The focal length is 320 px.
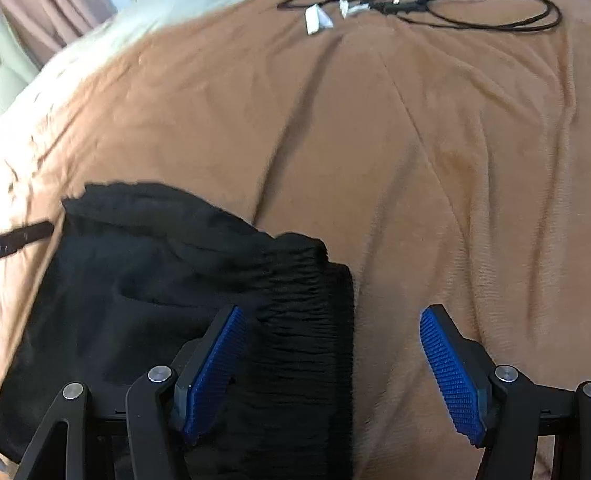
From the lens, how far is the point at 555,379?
0.347 feet

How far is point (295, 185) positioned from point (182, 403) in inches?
7.32

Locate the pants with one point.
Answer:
(179,293)

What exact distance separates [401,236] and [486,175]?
68mm

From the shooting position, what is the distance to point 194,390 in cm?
7.3

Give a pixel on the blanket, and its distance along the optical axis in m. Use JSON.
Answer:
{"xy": [495, 188], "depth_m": 0.168}

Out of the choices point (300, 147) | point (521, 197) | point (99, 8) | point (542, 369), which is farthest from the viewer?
point (99, 8)

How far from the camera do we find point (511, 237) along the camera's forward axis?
151mm

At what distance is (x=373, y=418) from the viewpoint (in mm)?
141

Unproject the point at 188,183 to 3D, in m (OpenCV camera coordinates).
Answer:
(-0.095, -0.048, 0.271)

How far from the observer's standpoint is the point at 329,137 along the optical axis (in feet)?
0.801

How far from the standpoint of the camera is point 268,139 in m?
0.261

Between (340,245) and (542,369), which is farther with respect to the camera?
(340,245)

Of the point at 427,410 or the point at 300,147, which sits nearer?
the point at 427,410

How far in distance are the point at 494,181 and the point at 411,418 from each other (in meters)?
0.145

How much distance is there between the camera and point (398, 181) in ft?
0.659

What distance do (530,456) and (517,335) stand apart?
10.8cm

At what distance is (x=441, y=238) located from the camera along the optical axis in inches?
6.74

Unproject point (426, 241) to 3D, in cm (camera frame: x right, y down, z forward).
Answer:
(7.4, 0.1, 17.5)
